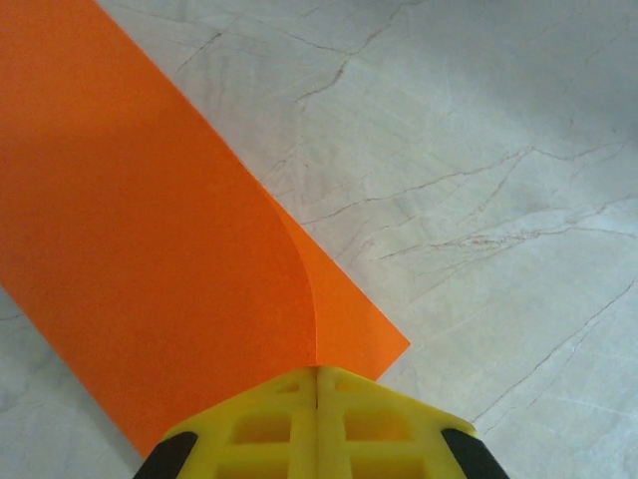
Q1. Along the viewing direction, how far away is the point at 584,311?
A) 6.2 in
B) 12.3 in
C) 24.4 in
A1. A)

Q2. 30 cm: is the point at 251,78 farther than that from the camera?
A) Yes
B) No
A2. B)

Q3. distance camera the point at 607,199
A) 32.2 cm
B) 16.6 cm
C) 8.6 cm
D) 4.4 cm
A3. B)

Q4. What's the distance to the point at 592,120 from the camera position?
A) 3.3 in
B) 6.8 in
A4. B)

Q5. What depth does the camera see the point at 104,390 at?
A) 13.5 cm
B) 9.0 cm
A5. A)

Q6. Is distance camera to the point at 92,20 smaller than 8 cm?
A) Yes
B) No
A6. B)

